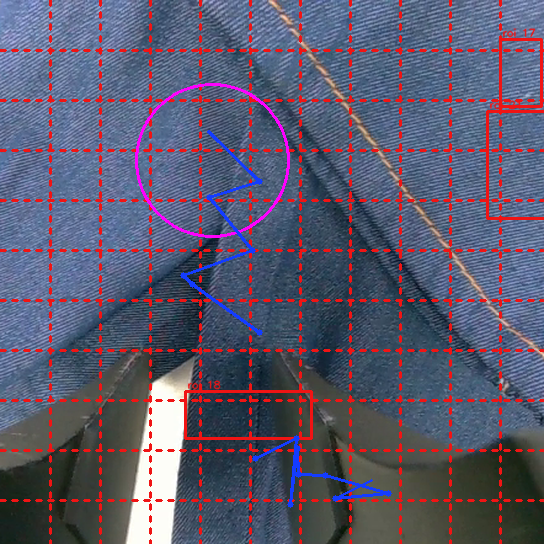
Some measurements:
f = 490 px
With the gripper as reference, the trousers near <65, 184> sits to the left.
